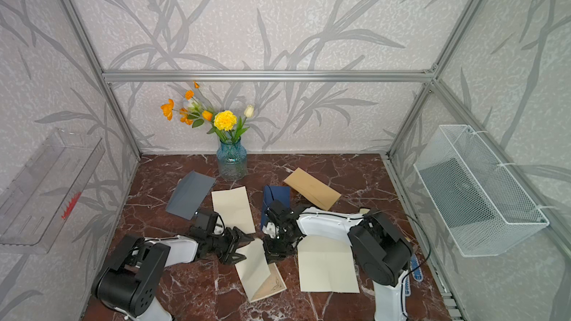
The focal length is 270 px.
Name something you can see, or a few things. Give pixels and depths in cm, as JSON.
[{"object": "blue glass vase", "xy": [231, 158], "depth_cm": 105.0}, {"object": "cream unfolded paper sheet", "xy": [329, 270], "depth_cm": 88.9}]
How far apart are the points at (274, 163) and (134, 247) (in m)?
0.788
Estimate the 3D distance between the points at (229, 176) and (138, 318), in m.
0.712
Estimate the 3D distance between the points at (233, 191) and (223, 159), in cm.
13.8
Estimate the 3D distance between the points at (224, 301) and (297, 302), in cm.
22.9
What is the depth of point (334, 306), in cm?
82.2
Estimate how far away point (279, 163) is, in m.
1.200
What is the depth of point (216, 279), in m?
0.870
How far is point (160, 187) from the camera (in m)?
1.115
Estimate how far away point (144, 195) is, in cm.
109.0
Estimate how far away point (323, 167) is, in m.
1.184
